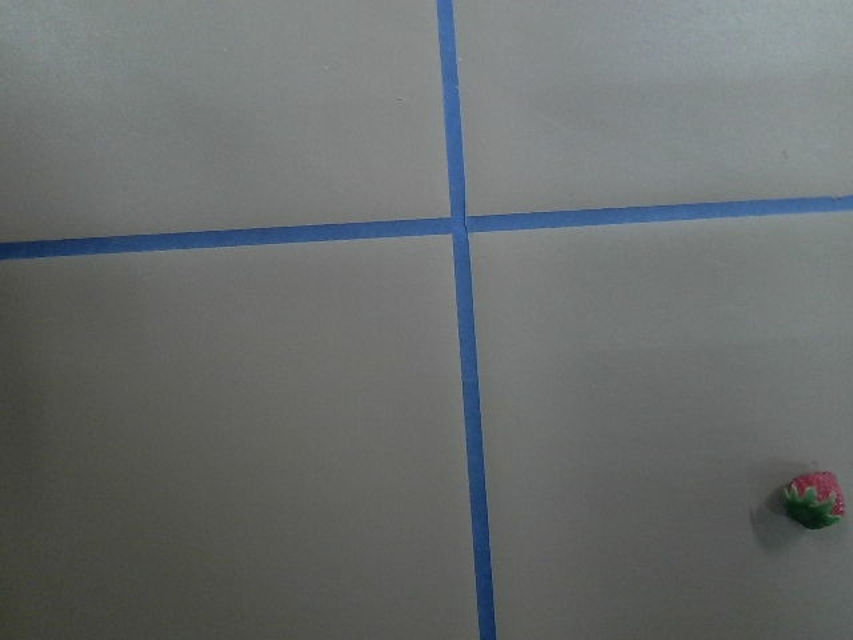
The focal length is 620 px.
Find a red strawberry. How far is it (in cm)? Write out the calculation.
Position in the image: (813, 494)
Opposite edges: (808, 473), (819, 527)
Size in the image = √((819 − 808)² + (527 − 473)²) = 55 px
True size ≈ 3.0 cm
Distance from the camera = focal length × true size / size in the image = 620 × 3.0 / 55 = 33.8 cm
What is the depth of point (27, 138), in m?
0.363
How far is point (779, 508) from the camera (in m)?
0.373
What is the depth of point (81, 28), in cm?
36.7
